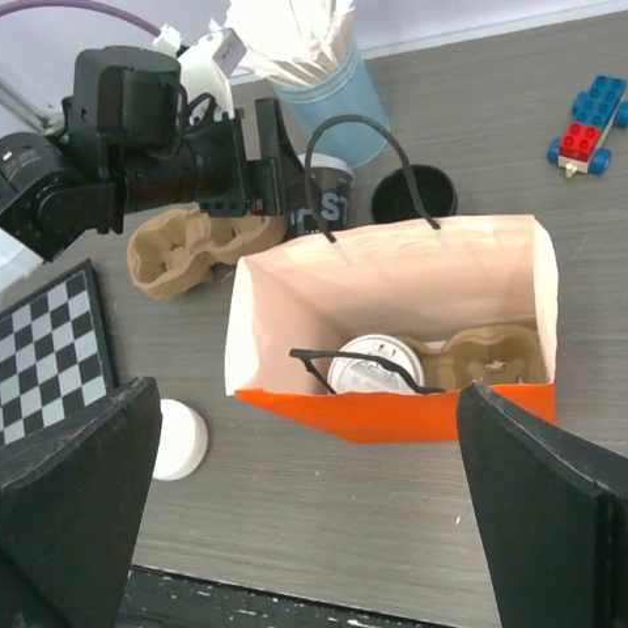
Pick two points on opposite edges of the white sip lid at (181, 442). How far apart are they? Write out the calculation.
True span ≈ 8.5 cm
Endpoints: (178, 478), (186, 405)
Span in pixels = √((186 − 178)² + (478 − 405)²) = 73 px
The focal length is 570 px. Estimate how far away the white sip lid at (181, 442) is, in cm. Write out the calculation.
Depth = focal length × true span / span in pixels = 570 × 8.5 / 73 = 66.4 cm
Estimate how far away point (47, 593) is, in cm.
8.6
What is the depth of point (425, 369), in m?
0.590
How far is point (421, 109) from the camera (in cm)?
73.9
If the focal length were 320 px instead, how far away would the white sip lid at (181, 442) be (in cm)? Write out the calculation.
Depth = focal length × true span / span in pixels = 320 × 8.5 / 73 = 37.3 cm
